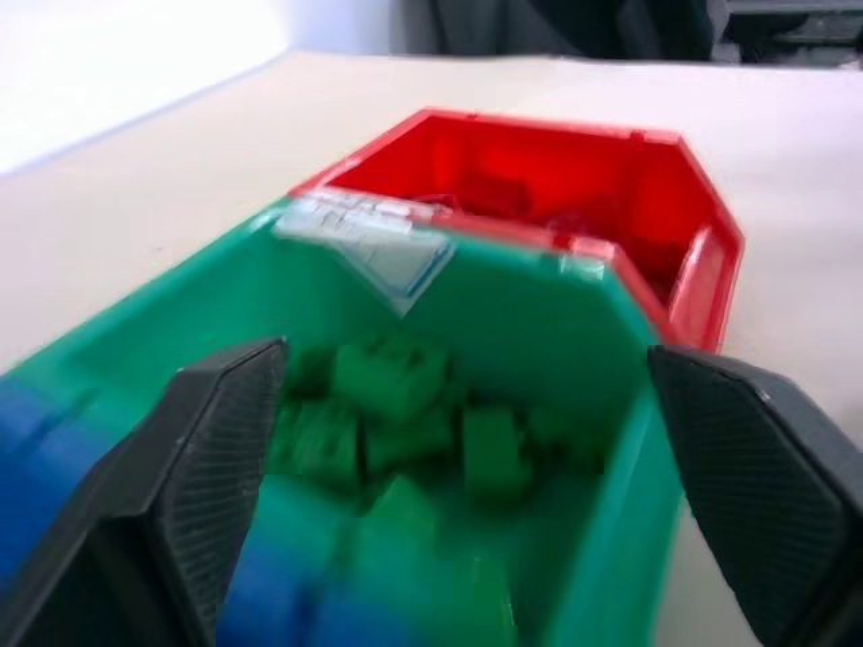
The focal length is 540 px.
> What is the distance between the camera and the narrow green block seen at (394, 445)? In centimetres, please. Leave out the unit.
19.1
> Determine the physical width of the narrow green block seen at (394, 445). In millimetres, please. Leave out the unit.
14
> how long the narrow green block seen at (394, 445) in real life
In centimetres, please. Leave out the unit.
3.2
